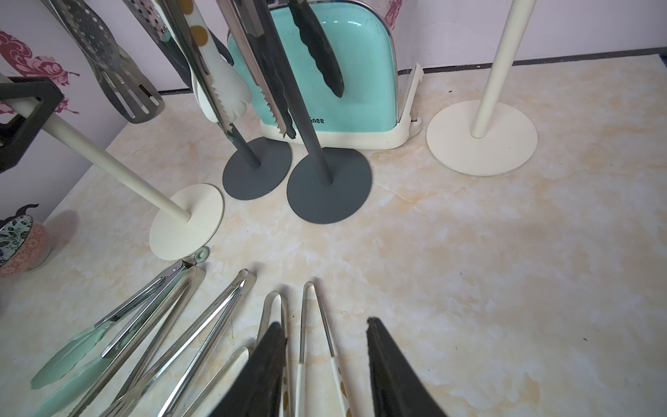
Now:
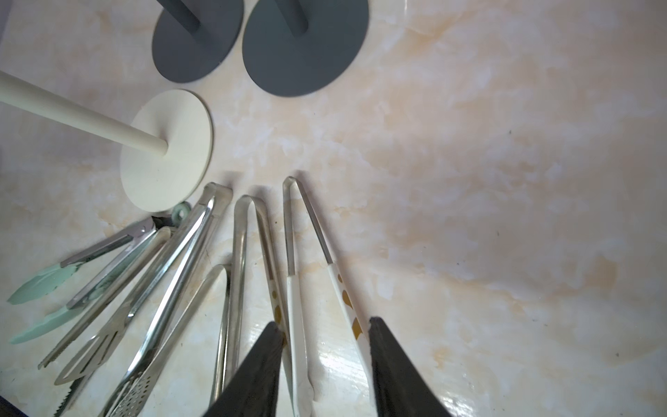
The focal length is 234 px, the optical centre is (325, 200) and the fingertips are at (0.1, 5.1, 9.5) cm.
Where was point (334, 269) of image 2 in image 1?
[335, 362]
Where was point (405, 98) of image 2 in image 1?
[393, 238]
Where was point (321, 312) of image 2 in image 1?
[321, 403]
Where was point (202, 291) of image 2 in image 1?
[222, 370]
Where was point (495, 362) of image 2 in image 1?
out of view
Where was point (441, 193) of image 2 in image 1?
[416, 310]
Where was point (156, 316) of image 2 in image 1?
[173, 392]
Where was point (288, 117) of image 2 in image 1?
[312, 237]
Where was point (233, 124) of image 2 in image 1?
[271, 235]
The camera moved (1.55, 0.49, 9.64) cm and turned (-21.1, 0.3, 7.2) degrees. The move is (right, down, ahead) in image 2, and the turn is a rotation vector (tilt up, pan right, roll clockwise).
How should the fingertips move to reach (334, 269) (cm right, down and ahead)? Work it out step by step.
In image 1: (335, 362)
Lens distortion: small, but non-square pixels can throw off triangulation
Depth: about 18.6 cm
Right of the camera: about 0.7 cm
Down from the camera: about 5.1 cm
Offset = (right, down, depth) - fingertips = (0.7, 5.1, 18.6) - (0.1, 5.1, 9.5) = (0.6, 0.0, 9.1) cm
Would closing now pinch that exact spot? no
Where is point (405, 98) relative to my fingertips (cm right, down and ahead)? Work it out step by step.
In image 1: (393, 238)
Lens distortion: small, but non-square pixels can throw off triangulation
Depth: about 20.3 cm
Right of the camera: about 7.0 cm
Down from the camera: about -8.2 cm
Offset = (right, down, depth) - fingertips = (7.0, -8.2, 20.3) - (0.1, 5.1, 9.5) = (6.9, -13.3, 10.8) cm
Would closing now pinch that exact spot? no
